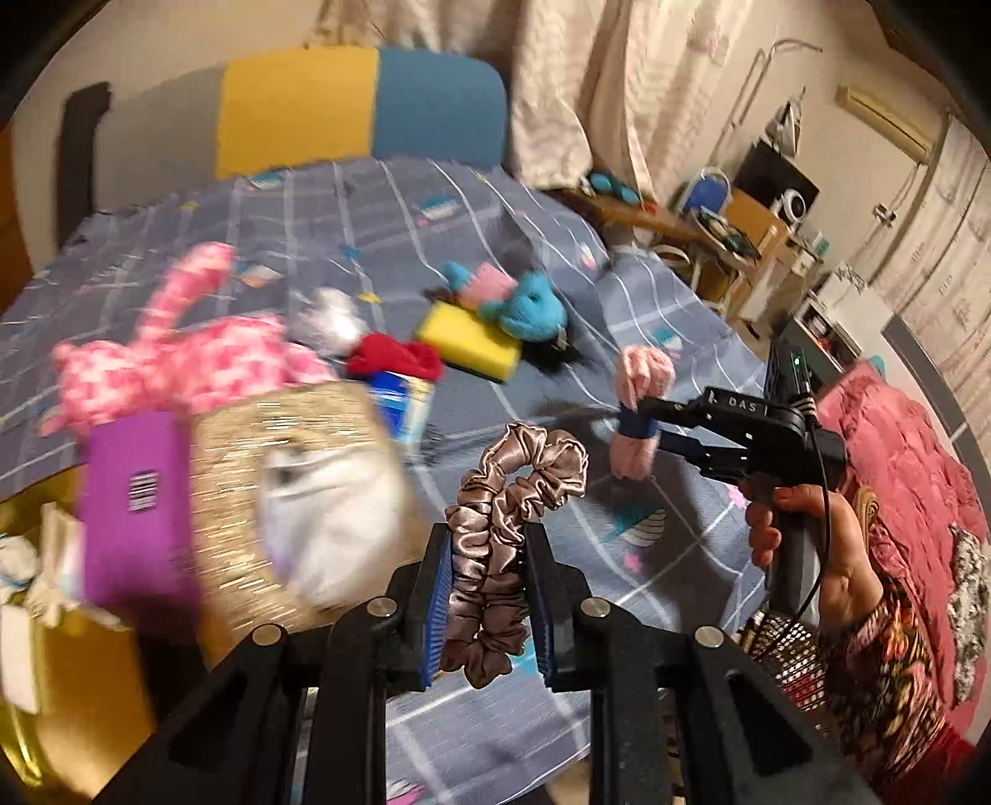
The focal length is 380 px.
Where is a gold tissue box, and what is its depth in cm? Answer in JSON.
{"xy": [291, 490], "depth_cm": 15.6}
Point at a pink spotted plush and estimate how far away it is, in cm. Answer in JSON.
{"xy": [179, 353], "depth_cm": 19.1}
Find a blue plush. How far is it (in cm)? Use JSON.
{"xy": [532, 307], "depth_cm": 35.7}
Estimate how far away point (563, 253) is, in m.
0.58
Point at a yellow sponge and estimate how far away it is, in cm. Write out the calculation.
Pixel: (467, 341)
Opposite edges: (424, 319), (515, 367)
Size in pixels = sqrt((515 - 424)^2 + (367 - 319)^2) = 103 px
Actual size: about 10.6 cm
Distance = focal length * actual size / size in pixels = 380 * 10.6 / 103 = 39.1 cm
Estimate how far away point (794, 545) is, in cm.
19.0
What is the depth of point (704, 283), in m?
1.74
